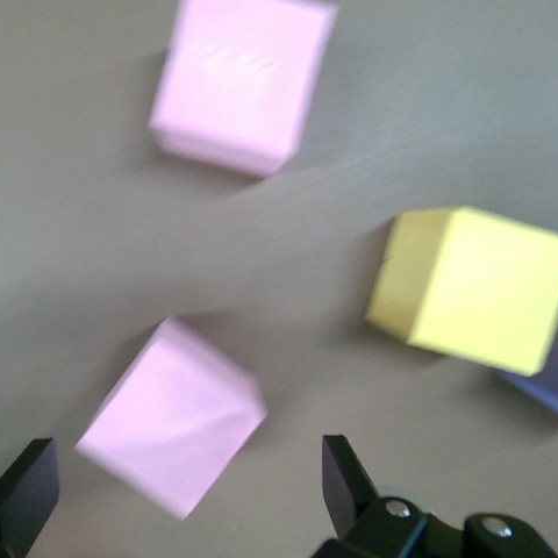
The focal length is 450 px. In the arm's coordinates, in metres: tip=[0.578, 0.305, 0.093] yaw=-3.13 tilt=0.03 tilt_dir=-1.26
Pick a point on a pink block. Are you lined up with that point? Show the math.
Pink block: at (170, 431)
Going straight down, the gripper lands at: (196, 406)
Gap right in the picture ≈ -0.011 m
Gap up in the picture ≈ -0.012 m
Picture right, in the arm's axes = (cos(yaw), sin(yaw)) = (cos(-3.13), sin(-3.13)) = (-1.000, -0.012)
Picture up, in the arm's axes = (-sin(yaw), cos(yaw)) = (0.012, -1.000)
Move = gap right * picture right + gap up * picture up = -0.011 * (-1.000, -0.012) + (-0.012) * (0.012, -1.000) = (0.011, 0.012) m
New position = tip + move = (0.578, 0.305) + (0.011, 0.012) = (0.589, 0.317) m
Distance to move = sqrt(0.011^2 + 0.012^2) = 0.016 m
Lined up (within 0.02 m)? 0.016 < 0.02, so yes
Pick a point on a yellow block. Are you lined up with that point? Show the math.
Yellow block: at (472, 291)
Going straight down, the gripper lands at: (196, 406)
Gap right in the picture ≈ 0.123 m
Gap up in the picture ≈ 0.051 m
Picture right, in the arm's axes = (cos(yaw), sin(yaw)) = (cos(-3.13), sin(-3.13)) = (-1.000, -0.012)
Picture up, in the arm's axes = (-sin(yaw), cos(yaw)) = (0.012, -1.000)
Move = gap right * picture right + gap up * picture up = 0.123 * (-1.000, -0.012) + 0.051 * (0.012, -1.000) = (-0.122, -0.052) m
New position = tip + move = (0.578, 0.305) + (-0.122, -0.052) = (0.456, 0.253) m
Distance to move = sqrt((-0.122)^2 + (-0.052)^2) = 0.133 m
Lined up (within 0.02 m)? 0.133 >= 0.02, so no
